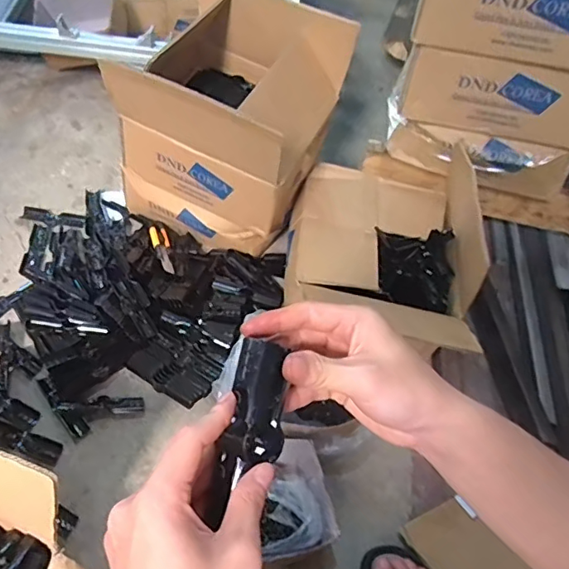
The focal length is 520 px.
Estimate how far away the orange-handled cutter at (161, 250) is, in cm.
97.8
